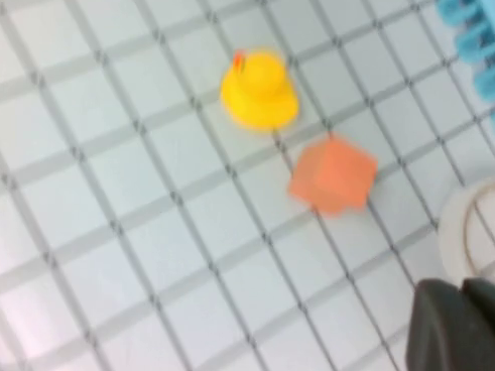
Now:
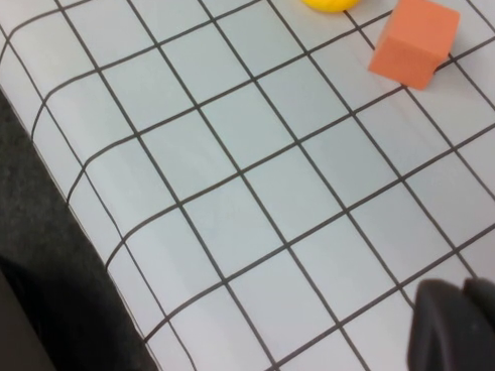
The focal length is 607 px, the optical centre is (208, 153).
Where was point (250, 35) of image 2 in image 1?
[178, 149]
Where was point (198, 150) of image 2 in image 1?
[116, 278]
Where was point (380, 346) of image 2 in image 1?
out of view
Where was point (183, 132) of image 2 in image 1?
[103, 257]
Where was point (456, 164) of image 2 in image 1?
[351, 296]
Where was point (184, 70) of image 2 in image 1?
[108, 185]
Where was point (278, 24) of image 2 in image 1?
[206, 138]
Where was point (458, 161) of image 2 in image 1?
[352, 293]
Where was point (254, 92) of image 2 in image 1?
[177, 213]
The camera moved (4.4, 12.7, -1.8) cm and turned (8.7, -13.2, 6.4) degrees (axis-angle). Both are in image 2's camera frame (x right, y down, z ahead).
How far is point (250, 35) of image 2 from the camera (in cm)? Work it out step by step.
In image 1: (178, 149)
Lens distortion: small
Without the rotation = (178, 149) rotated by (-8.7, 13.2, -6.4) degrees = (325, 238)
Disparity in y = 238 − 35 = 203 px
Pixels from centre = 238 − 153 = 85 px
Depth = (focal length × move down − pixels from centre × move ahead) ÷ disparity = (607 × 12.7 − 85 × (-1.8)) ÷ 203 = (7708.9 − (-153)) ÷ 203 = 7861.9 ÷ 203 = 38.7 cm
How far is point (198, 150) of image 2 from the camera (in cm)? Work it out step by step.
In image 1: (116, 278)
Lens distortion: small
Without the rotation = (116, 278) rotated by (-8.7, 13.2, -6.4) degrees = (276, 379)
Disparity in y = 379 − 150 = 229 px
Pixels from centre = 379 − 153 = 226 px
Depth = (focal length × move down − pixels from centre × move ahead) ÷ disparity = (607 × 12.7 − 226 × (-1.8)) ÷ 229 = (7708.9 − (-406.8)) ÷ 229 = 8115.7 ÷ 229 = 35.4 cm
